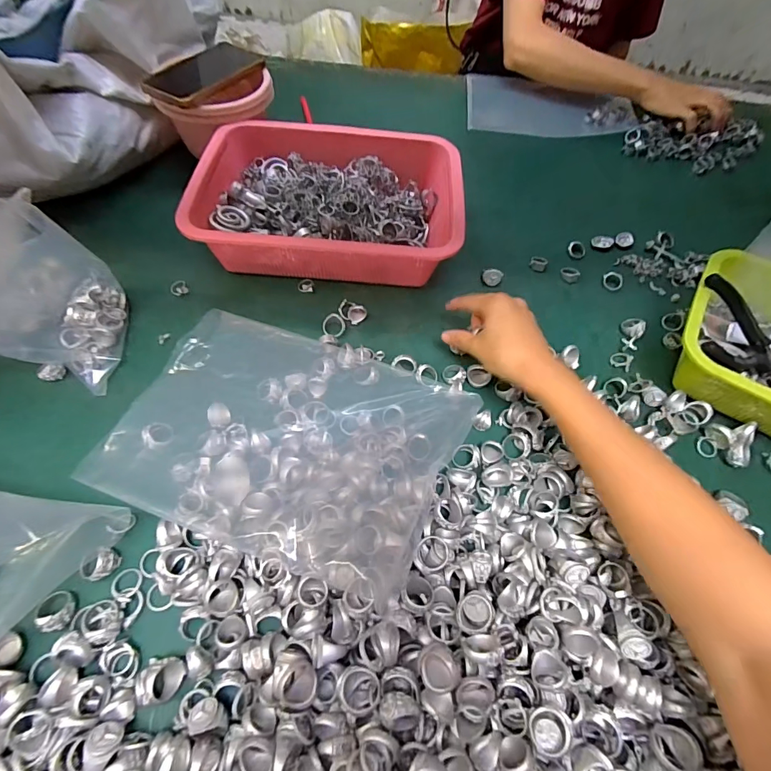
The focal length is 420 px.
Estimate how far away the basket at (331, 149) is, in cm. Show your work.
Edges: (178, 204), (466, 227)
True size ≈ 36.1 cm
Apparent size = √((466 - 178)² + (227 - 204)²) = 289 px
Distance from the camera = focal length × true size / apparent size = 420 × 36.1 / 289 = 52.5 cm
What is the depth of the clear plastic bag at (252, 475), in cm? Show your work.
Edges: (100, 441), (411, 567)
True size ≈ 30.3 cm
Apparent size = √((411 - 100)² + (567 - 441)²) = 336 px
Distance from the camera = focal length × true size / apparent size = 420 × 30.3 / 336 = 37.9 cm
